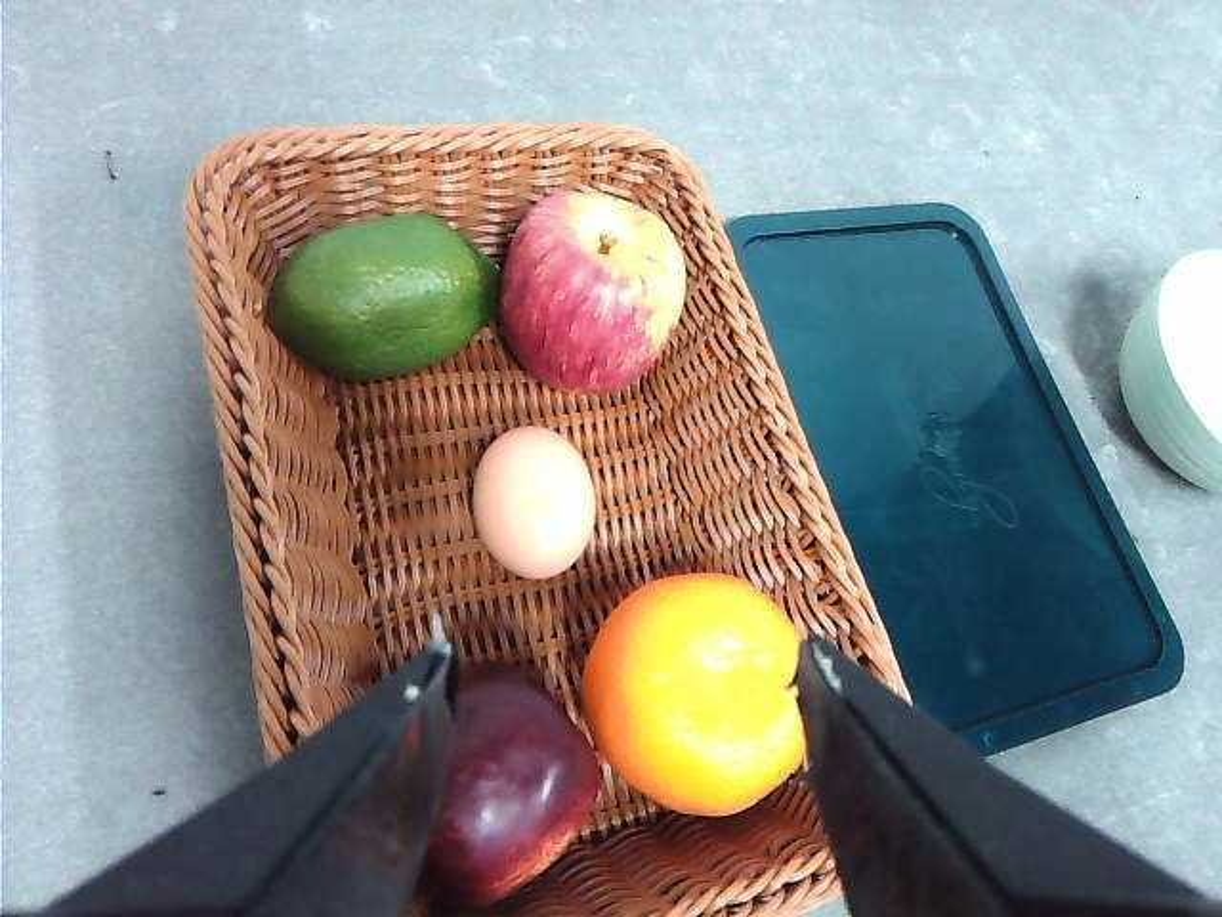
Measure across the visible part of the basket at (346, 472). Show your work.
Physical span ≈ 19.8 cm
Opposite edges: (221, 451), (783, 387)
Apparent span = √((783 - 221)² + (451 - 387)²) = 566 px
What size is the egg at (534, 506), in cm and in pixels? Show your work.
Physical span ≈ 5.6 cm
Opposite edges: (534, 426), (534, 577)
Apparent span = 577 - 426 = 151 px
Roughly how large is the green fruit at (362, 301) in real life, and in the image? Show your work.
Physical span ≈ 8.3 cm
Opposite edges: (272, 324), (494, 268)
Apparent span = √((494 - 272)² + (324 - 268)²) = 229 px
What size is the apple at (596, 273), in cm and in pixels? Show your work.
Physical span ≈ 7.5 cm
Opposite edges: (563, 386), (619, 200)
Apparent span = √((619 - 563)² + (386 - 200)²) = 194 px
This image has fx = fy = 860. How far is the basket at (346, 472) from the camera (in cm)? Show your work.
Distance from the camera = focal length × physical span / apparent span = 860 × 19.8 / 566 = 30.1 cm
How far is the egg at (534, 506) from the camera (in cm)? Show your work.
Distance from the camera = focal length × physical span / apparent span = 860 × 5.6 / 151 = 31.9 cm
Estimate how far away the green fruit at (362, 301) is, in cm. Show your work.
Distance from the camera = focal length × physical span / apparent span = 860 × 8.3 / 229 = 31.2 cm
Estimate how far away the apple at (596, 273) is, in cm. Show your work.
Distance from the camera = focal length × physical span / apparent span = 860 × 7.5 / 194 = 33.2 cm
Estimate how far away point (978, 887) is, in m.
0.073
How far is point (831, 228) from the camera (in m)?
0.459
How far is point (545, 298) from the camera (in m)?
0.315
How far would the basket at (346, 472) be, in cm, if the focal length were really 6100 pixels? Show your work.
Distance from the camera = focal length × physical span / apparent span = 6100 × 19.8 / 566 = 213.4 cm
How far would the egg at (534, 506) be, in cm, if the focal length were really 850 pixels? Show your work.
Distance from the camera = focal length × physical span / apparent span = 850 × 5.6 / 151 = 31.5 cm
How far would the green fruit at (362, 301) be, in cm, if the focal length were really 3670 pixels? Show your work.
Distance from the camera = focal length × physical span / apparent span = 3670 × 8.3 / 229 = 133.0 cm
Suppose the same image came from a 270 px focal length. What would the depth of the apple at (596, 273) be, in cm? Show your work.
Distance from the camera = focal length × physical span / apparent span = 270 × 7.5 / 194 = 10.4 cm
